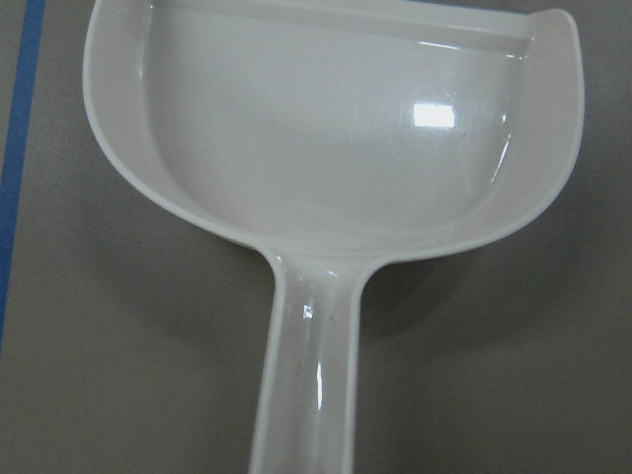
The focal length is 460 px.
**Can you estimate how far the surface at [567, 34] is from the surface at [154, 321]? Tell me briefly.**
The distance separating the surface at [154, 321] and the surface at [567, 34] is roughly 25.1 centimeters.

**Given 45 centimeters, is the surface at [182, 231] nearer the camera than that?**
yep

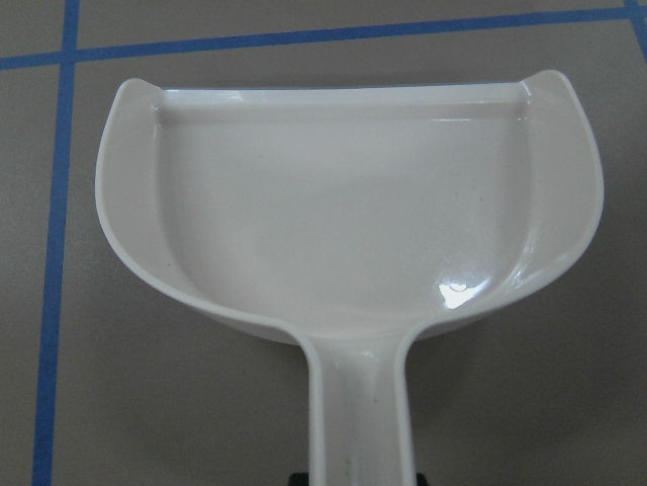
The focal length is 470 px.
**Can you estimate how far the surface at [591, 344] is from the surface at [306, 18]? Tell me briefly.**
The distance separating the surface at [306, 18] and the surface at [591, 344] is roughly 27.4 centimeters.

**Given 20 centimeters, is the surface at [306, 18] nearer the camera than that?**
nope

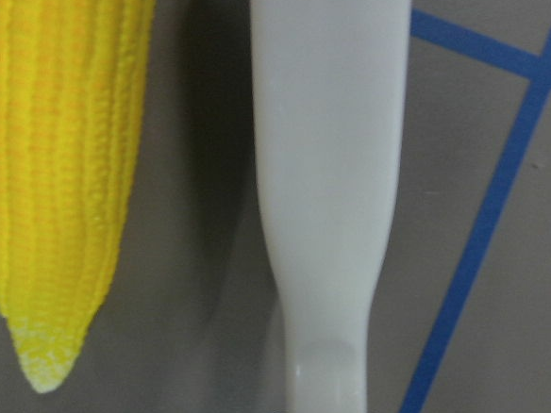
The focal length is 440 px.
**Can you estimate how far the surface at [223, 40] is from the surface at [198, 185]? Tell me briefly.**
The distance separating the surface at [198, 185] and the surface at [223, 40] is roughly 5.8 centimeters.

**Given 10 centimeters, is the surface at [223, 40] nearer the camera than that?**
nope

